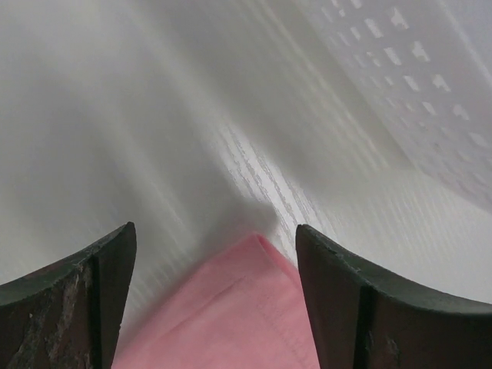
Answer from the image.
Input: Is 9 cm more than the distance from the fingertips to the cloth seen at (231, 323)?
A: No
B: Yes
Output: B
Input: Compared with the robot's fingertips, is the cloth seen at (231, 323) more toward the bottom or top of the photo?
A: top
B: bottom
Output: B
